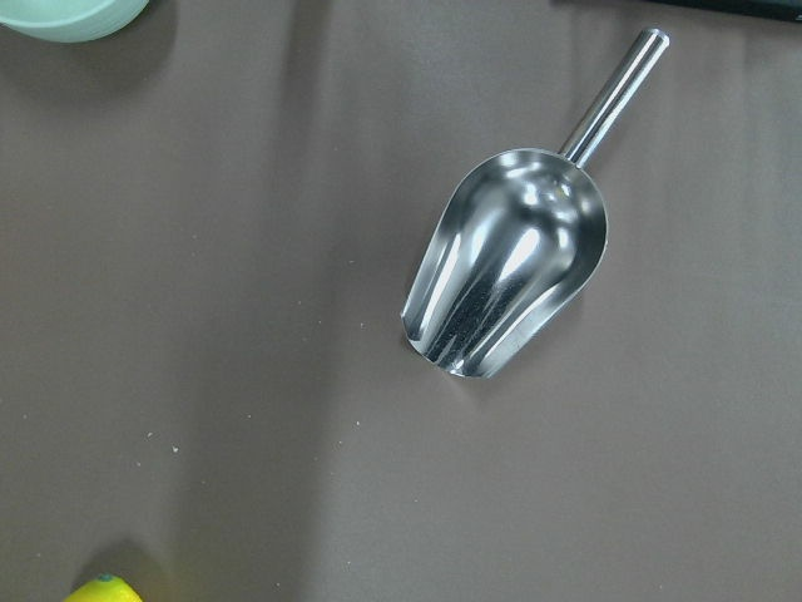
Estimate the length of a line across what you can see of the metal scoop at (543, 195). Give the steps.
True size ≈ 8.4 cm
Endpoints: (501, 153), (601, 253)
Apparent size = √((601 - 501)² + (253 - 153)²) = 141 px
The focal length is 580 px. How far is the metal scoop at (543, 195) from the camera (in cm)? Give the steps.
Depth = focal length · true size / apparent size = 580 · 8.4 / 141 = 34.6 cm
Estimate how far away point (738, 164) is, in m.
0.391
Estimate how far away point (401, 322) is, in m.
0.380
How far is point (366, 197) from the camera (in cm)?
38.8
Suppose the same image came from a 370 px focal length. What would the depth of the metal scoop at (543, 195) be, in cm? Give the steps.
Depth = focal length · true size / apparent size = 370 · 8.4 / 141 = 22.0 cm
